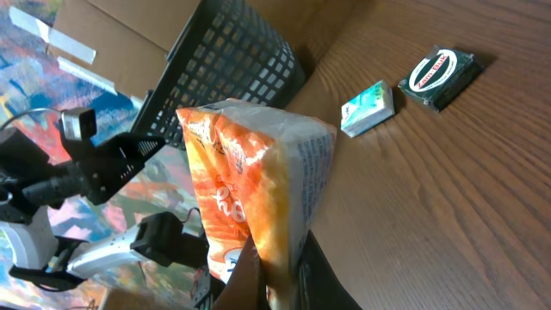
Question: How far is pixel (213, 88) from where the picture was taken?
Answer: about 23.9 inches

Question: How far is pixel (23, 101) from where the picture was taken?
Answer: about 37.2 inches

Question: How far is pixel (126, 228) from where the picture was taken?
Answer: about 51.0 inches

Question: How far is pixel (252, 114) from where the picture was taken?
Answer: about 3.3 inches

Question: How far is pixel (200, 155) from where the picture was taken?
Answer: about 3.7 inches

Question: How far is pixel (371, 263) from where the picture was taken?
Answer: about 11.6 inches

